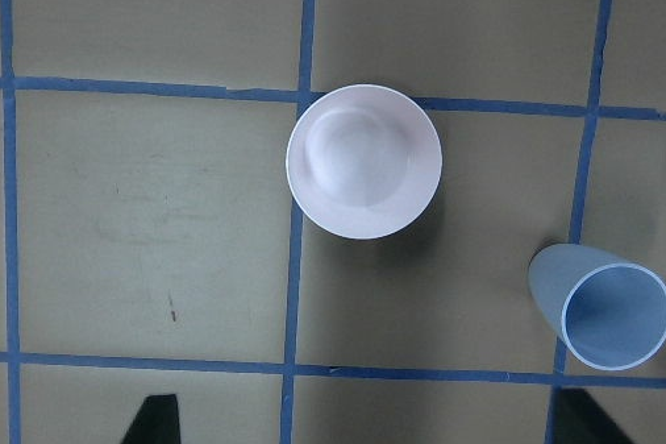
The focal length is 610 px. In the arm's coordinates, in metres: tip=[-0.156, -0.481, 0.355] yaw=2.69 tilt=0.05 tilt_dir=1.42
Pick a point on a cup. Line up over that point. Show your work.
Cup: at (607, 305)
Where the gripper would land: (323, 191)
Offset right in the picture ≈ 0.220 m
Offset up in the picture ≈ -0.085 m
Picture right, in the arm's axes = (cos(yaw), sin(yaw)) = (cos(2.69), sin(2.69)) = (-0.900, 0.436)
Picture up, in the arm's axes = (-sin(yaw), cos(yaw)) = (-0.436, -0.900)
Move = offset right × picture right + offset up × picture up = 0.220 × (-0.900, 0.436) + (-0.085) × (-0.436, -0.900) = (-0.161, 0.172) m
New position = tip + move = (-0.156, -0.481) + (-0.161, 0.172) = (-0.317, -0.309) m
Distance to move = √((-0.161)² + 0.172²) = 0.236 m
Already lined up (within 0.02 m)? 0.236 ≥ 0.02, so no
